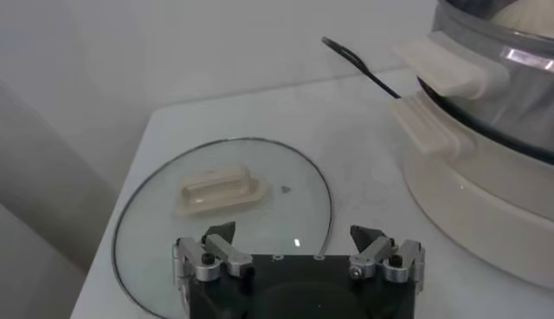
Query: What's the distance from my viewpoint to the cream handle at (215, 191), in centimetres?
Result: around 33.7 centimetres
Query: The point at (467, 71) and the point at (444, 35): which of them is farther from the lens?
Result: the point at (444, 35)
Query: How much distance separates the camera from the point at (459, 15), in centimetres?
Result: around 21.4 centimetres
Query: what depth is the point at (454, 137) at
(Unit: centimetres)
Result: around 23.7 centimetres
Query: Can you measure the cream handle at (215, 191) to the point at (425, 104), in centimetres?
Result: around 24.3 centimetres
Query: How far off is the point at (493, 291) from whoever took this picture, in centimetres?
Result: around 26.7 centimetres
